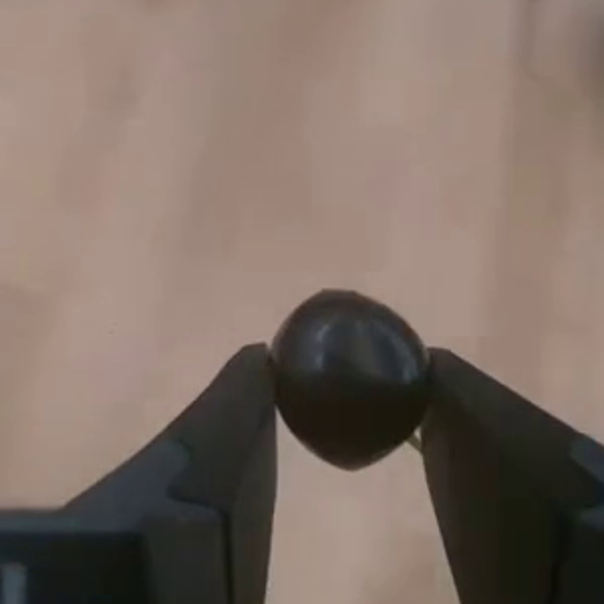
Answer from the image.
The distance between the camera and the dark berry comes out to 9.4 cm.
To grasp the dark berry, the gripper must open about 2.5 cm.
